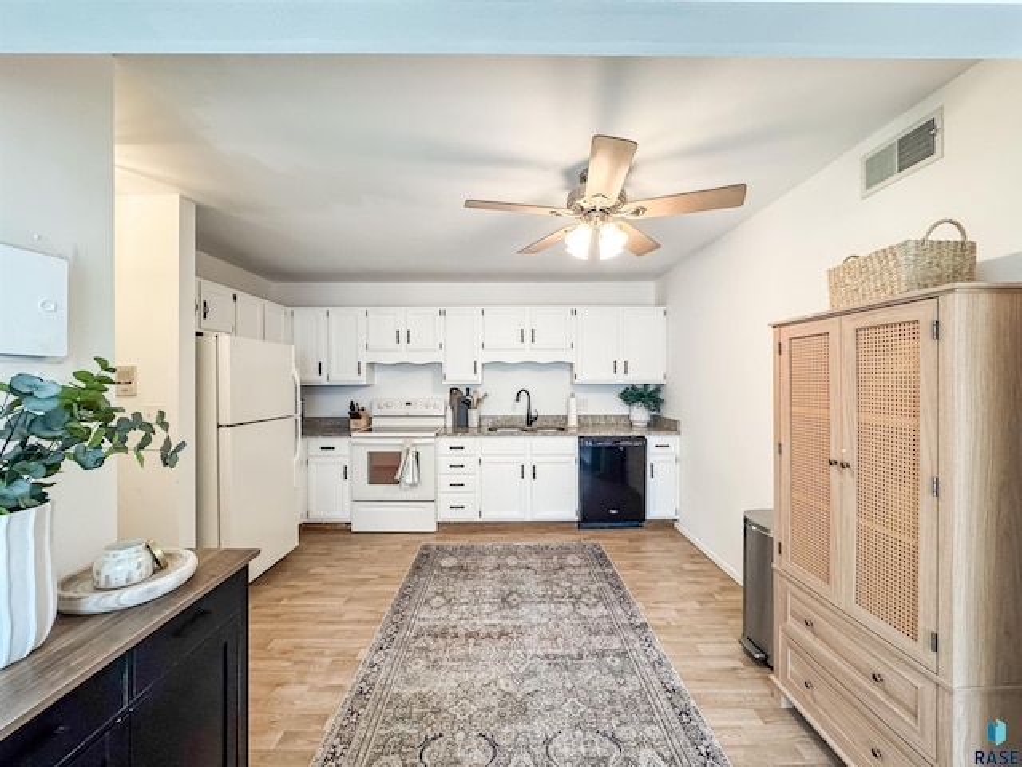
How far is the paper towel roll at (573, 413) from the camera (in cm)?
470.3
